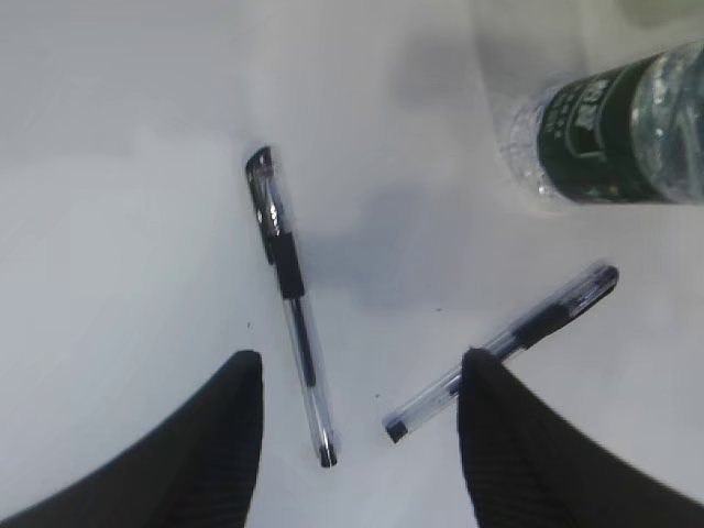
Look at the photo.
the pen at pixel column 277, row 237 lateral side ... Left.
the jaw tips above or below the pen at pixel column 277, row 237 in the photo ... Below.
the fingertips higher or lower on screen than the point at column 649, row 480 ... Higher.
